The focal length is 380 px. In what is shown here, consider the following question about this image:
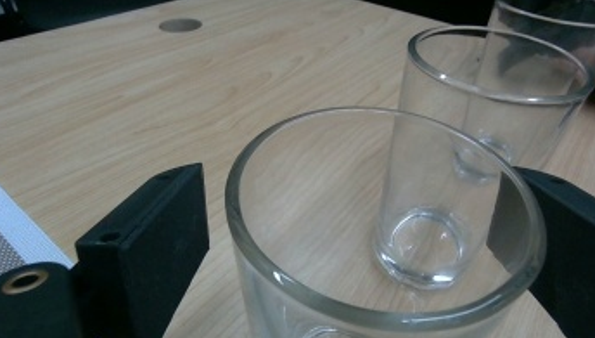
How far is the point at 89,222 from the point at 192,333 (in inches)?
3.72

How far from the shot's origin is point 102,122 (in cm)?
29.0

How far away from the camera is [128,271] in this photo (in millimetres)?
67

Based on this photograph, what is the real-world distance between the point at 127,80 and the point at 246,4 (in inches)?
9.49

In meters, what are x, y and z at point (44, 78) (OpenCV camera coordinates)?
(-0.221, -0.079, 0.340)

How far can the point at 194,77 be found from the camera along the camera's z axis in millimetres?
348

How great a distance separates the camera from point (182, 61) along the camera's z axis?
1.224 ft

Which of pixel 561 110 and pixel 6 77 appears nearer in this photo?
pixel 561 110

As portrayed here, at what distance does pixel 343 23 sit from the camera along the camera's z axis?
1.534 feet

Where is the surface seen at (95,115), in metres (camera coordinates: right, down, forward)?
(-0.154, -0.041, 0.297)

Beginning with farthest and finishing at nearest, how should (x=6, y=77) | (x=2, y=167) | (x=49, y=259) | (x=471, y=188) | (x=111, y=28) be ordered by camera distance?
(x=111, y=28), (x=6, y=77), (x=2, y=167), (x=49, y=259), (x=471, y=188)

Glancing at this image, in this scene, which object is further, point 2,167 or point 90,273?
point 2,167

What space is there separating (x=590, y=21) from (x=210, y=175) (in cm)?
23.2

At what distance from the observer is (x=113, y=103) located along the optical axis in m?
0.312

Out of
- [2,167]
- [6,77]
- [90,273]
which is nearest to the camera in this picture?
[90,273]

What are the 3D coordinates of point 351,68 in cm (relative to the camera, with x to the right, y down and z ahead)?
(5.4, -9.9, 37.0)

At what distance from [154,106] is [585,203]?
0.975 feet

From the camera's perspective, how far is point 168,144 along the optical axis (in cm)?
26.9

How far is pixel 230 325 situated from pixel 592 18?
23.4cm

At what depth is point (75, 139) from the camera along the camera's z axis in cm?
27.3

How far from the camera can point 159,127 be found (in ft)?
0.937

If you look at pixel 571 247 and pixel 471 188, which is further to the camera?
pixel 471 188

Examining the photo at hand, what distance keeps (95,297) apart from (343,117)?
0.072 metres
